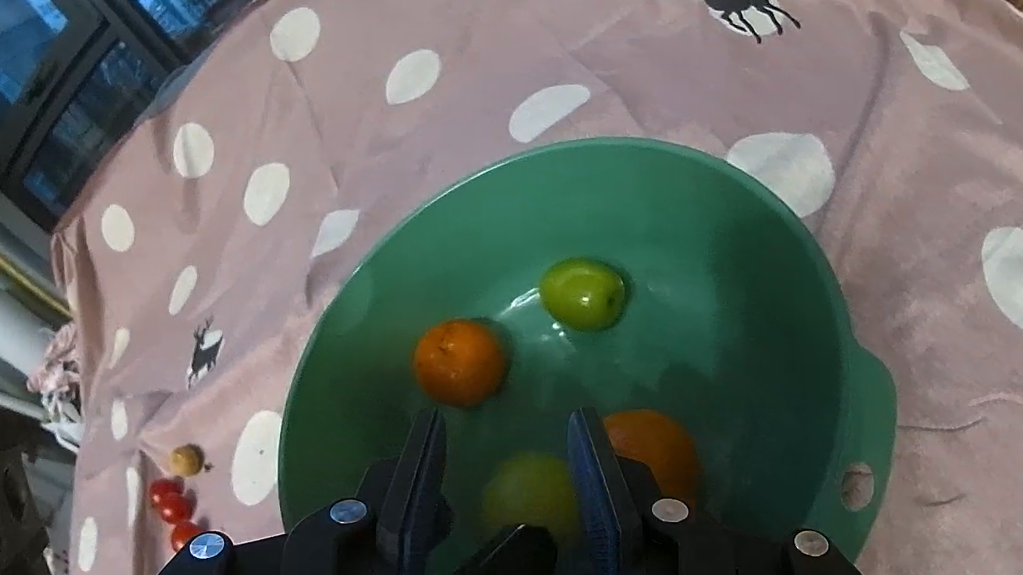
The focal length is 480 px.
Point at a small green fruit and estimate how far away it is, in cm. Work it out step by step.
Position in the image: (582, 293)
Endpoints: (539, 295), (628, 295)
Apparent size = 628 − 539 = 89 px
True size ≈ 4.2 cm
Depth = focal length × true size ÷ apparent size = 480 × 4.2 ÷ 89 = 22.7 cm
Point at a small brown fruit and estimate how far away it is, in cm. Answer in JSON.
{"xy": [186, 459], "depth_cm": 31.3}
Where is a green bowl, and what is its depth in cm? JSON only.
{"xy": [783, 246], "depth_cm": 13.1}
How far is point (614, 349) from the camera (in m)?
0.216
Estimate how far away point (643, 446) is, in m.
0.144
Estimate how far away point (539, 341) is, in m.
0.236
